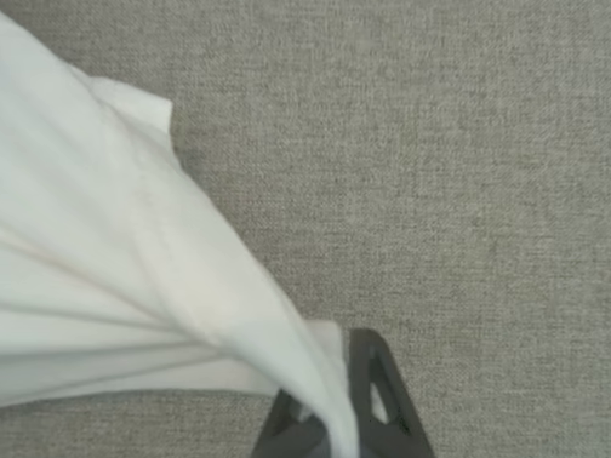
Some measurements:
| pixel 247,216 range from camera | 16 centimeters. |
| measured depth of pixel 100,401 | 15 centimeters. |
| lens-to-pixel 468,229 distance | 16 centimeters. |
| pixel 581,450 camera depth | 15 centimeters. |
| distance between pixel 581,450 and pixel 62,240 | 14 centimeters. |
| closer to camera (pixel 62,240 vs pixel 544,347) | Pixel 62,240. |
